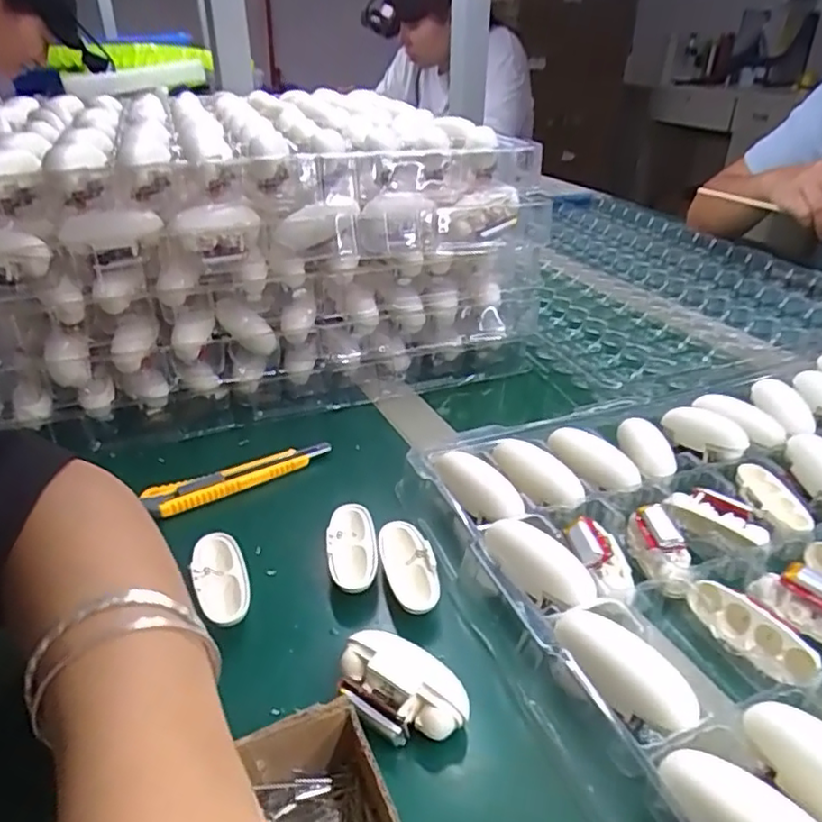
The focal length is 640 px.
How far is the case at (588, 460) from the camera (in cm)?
42.4
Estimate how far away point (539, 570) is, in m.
0.328
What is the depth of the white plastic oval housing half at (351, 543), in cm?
37.3
